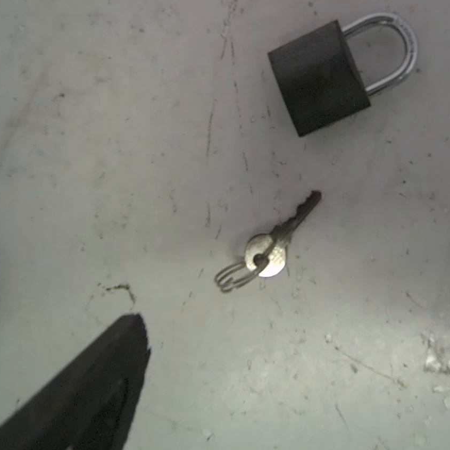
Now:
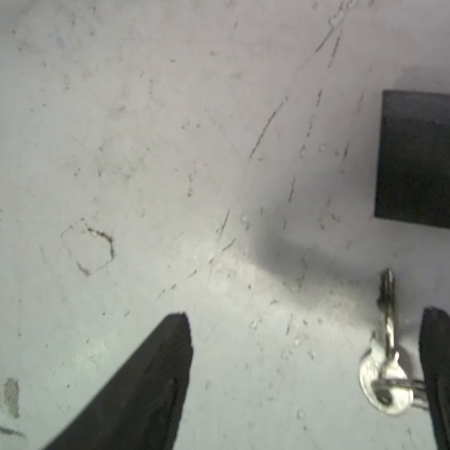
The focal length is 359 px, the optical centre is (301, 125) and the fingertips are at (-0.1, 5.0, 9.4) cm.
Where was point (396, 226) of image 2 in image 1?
[319, 138]
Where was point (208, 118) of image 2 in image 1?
[167, 144]
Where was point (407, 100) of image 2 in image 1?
[283, 50]
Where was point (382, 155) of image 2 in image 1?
[283, 92]
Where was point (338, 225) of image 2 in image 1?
[286, 166]
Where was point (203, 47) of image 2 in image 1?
[145, 97]
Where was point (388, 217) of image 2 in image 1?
[309, 132]
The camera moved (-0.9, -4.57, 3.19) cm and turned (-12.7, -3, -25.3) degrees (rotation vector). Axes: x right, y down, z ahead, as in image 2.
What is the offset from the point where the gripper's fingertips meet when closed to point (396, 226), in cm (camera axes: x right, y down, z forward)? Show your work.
In image 1: (319, 138)
Lens distortion: small
Without the rotation = (319, 138) rotated by (12.7, 3, 25.3) degrees = (348, 71)
Disparity in y = 71 - 226 = -155 px
Pixels from centre = 71 - 125 = -54 px
Depth = (focal length × move down - pixels from centre × move ahead) / disparity = (359 × (-4.57) - (-54) × 3.19) / (-155) = (-1640.63 - (-172.26)) / (-155) = -1468.37 / (-155) = 9.5 cm
Right of the camera ≈ 2.5 cm
Down from the camera ≈ 2.5 cm
From the fingertips = (right, down, depth) - fingertips = (2.5, 2.5, 9.5) - (-0.1, 5.0, 9.4) = (2.6, -2.5, 0.1) cm
Would closing now pinch that exact spot? no
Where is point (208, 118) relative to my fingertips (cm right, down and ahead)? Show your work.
In image 1: (167, 144)
Lens distortion: small
Without the rotation = (167, 144) rotated by (12.7, 3, 25.3) degrees = (206, 10)
Disparity in y = 10 - 118 = -108 px
Pixels from centre = 10 - 125 = -115 px
Depth = (focal length × move down - pixels from centre × move ahead) / disparity = (359 × (-4.57) - (-115) × 3.19) / (-108) = (-1640.63 - (-366.85)) / (-108) = -1273.78 / (-108) = 11.8 cm
Right of the camera = (x - centre x) × depth / focal length = (208 - 301) × 11.8 / 359 = -3.1 cm
Down from the camera = (y - centre y) × depth / focal length = (118 - 125) × 11.8 / 359 = -0.2 cm
From the fingertips = (right, down, depth) - fingertips = (-3.1, -0.2, 11.8) - (-0.1, 5.0, 9.4) = (-3.0, -5.2, 2.4) cm
Would closing now pinch that exact spot? no
